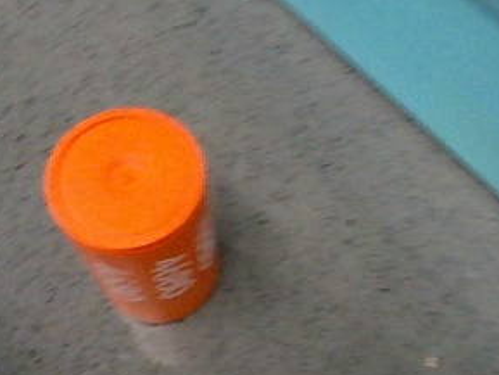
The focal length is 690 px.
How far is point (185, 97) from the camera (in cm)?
30.3
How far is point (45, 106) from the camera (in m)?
0.30
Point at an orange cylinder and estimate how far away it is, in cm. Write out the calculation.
Position in the image: (125, 182)
Edge pixels: (81, 255), (206, 170)
Apparent span = √((206 - 81)² + (255 - 170)²) = 151 px
Actual span ≈ 4.3 cm
Depth = focal length · actual span / apparent span = 690 · 4.3 / 151 = 19.6 cm
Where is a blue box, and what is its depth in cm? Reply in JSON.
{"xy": [448, 9], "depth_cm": 22.5}
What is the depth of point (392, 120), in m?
0.30
